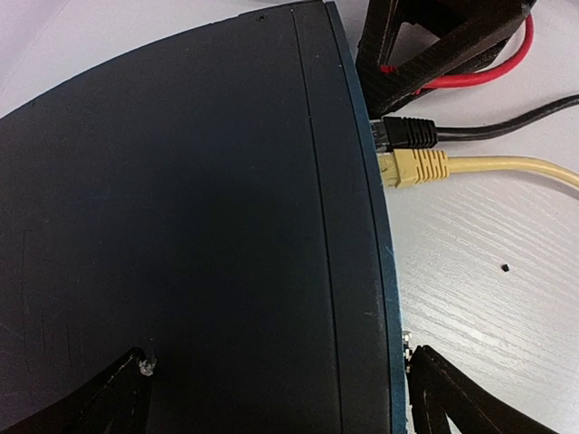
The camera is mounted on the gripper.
(1) Guess how far the yellow plug at x=418, y=166 is from the lens. Answer in millimeters. Answer in a sentence.
Solution: Looking through the camera, the yellow plug at x=418, y=166 is about 121 mm away.
(2) What distance is the black plug at x=410, y=133 from the camera at? Answer in millimeters. Answer in a sentence.
Solution: The black plug at x=410, y=133 has a depth from the camera of 123 mm.
(3) Checking: how far is the point at x=543, y=237 from my camera right now? Answer in millimeters. Answer in a sentence.
Solution: Along the camera's viewing axis, the point at x=543, y=237 is 118 mm out.
